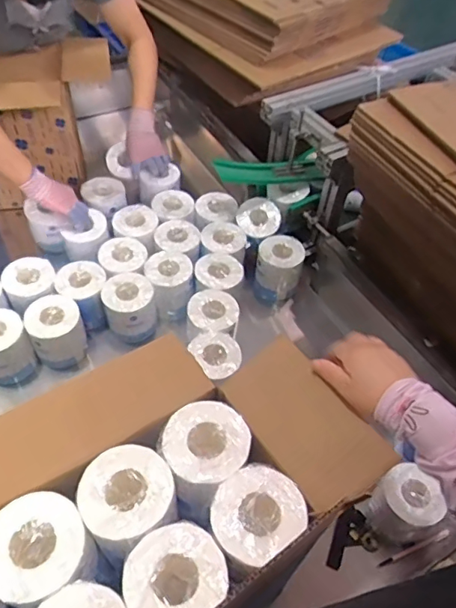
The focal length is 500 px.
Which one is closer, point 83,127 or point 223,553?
point 223,553

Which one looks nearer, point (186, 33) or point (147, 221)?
point (147, 221)

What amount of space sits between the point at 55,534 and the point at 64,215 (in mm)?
709

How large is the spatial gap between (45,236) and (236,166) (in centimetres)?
49.0

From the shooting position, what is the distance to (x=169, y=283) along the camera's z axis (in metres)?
1.016

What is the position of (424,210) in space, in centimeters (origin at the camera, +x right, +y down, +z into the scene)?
(31.5, -14.9, 79.4)

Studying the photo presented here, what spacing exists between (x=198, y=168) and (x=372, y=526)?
1.152 m

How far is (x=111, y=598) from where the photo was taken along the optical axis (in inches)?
18.27

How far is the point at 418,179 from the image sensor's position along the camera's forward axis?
78.8 centimetres

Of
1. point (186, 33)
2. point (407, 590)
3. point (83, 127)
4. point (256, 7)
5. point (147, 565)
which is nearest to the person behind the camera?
point (407, 590)

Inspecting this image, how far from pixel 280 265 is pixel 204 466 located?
0.620 meters

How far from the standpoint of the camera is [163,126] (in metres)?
1.668

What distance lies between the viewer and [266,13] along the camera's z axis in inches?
46.83

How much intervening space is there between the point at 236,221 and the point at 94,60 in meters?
0.477

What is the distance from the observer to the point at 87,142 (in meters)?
1.966

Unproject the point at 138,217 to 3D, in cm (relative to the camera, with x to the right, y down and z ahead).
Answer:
(-20.8, -20.2, 116.2)

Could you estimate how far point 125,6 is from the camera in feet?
3.807

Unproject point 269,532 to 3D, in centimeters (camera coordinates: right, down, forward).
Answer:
(4.3, 23.2, 50.3)

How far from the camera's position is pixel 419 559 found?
0.860m

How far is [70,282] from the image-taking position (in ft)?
3.312

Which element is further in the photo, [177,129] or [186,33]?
[177,129]

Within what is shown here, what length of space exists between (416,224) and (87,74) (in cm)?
77.5

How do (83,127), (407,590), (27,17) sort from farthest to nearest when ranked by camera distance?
(83,127) → (27,17) → (407,590)
